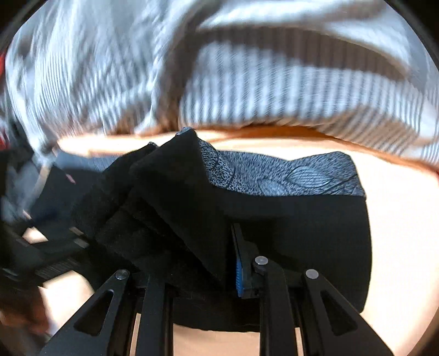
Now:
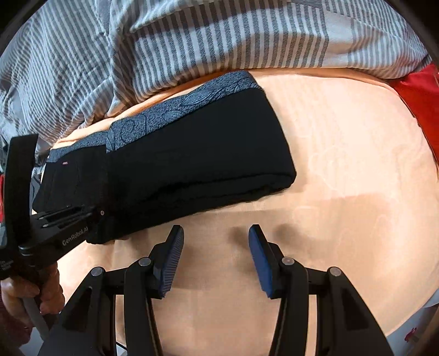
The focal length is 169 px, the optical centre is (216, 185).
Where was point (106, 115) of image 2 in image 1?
[132, 132]
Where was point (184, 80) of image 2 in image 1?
[255, 124]
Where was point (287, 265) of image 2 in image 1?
on the gripper
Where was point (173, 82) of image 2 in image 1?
[241, 125]
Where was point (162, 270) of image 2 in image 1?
on the gripper
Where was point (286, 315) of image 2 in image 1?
on the gripper
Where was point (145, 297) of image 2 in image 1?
on the gripper
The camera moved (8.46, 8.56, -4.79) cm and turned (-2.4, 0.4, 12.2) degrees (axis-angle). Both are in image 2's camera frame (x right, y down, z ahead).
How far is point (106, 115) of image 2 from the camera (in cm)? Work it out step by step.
Same point in image 1: (132, 132)
Lens distortion: too large to triangulate
Estimated depth ~ 28.4 cm
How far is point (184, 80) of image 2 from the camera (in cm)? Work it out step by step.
Same point in image 1: (255, 124)
Lens distortion: too large to triangulate
Estimated depth ~ 24.3 cm
